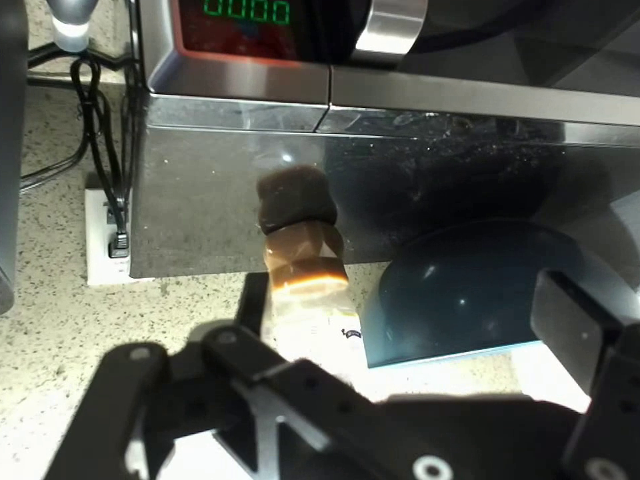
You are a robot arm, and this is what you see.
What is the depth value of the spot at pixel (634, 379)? about 9.3 centimetres
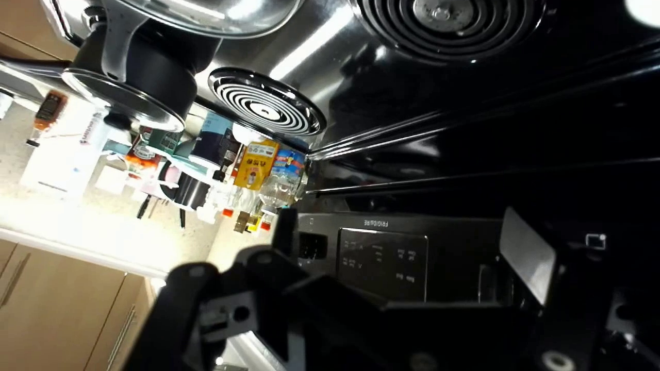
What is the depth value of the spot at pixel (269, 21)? about 31.4 centimetres
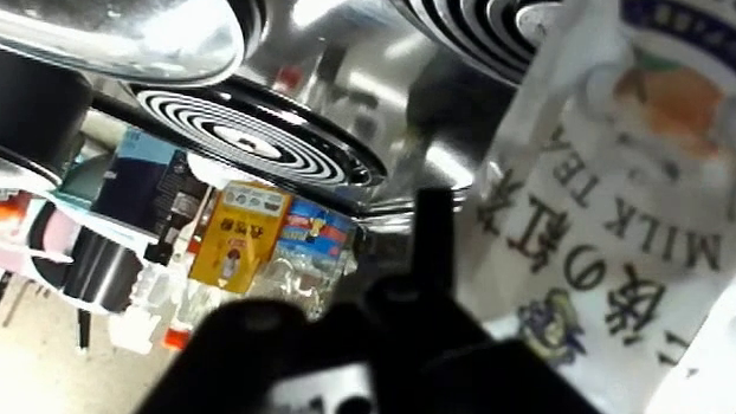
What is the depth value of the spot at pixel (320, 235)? about 97.7 centimetres
